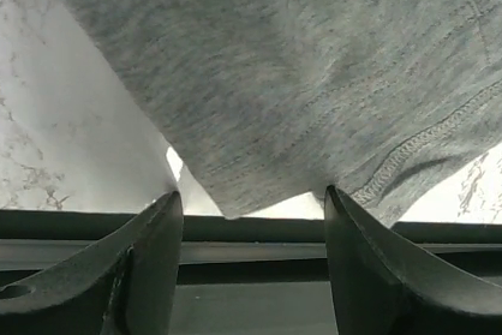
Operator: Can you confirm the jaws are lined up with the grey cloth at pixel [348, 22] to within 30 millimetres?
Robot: no
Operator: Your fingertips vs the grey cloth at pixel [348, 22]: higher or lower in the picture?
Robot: lower
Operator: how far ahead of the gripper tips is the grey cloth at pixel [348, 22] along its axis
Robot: 21 millimetres
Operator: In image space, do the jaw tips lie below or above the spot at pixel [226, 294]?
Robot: above
